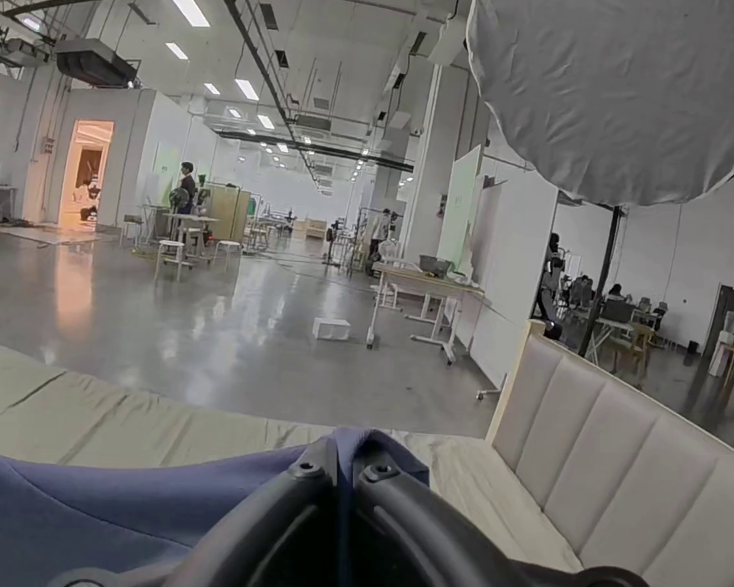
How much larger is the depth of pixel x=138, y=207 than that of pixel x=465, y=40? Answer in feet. It's 7.5 feet deeper.
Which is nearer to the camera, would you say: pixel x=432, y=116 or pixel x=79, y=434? Pixel x=79, y=434 is nearer the lens.
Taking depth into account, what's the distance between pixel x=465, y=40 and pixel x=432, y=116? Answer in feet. roughly 6.7 feet
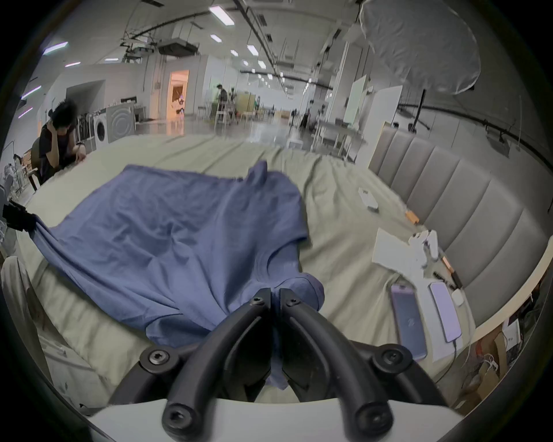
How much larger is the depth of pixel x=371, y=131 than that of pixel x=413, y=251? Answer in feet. It's 6.8 feet deeper.
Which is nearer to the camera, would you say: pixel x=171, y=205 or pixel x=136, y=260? Pixel x=136, y=260 is nearer the lens.
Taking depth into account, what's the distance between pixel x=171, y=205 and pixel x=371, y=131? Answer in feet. roughly 11.0 feet
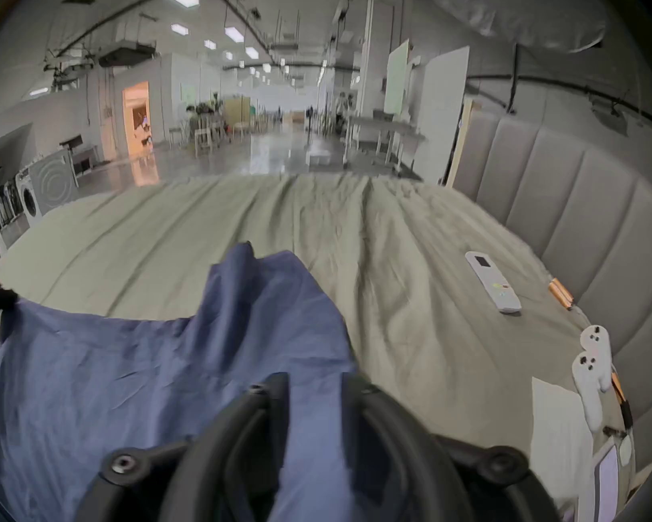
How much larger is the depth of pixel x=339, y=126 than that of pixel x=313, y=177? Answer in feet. It's 16.6 feet deeper.
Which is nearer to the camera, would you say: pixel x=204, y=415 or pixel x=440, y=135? Pixel x=204, y=415 is nearer the lens.
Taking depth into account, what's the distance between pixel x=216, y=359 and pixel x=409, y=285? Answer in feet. roughly 0.8 feet
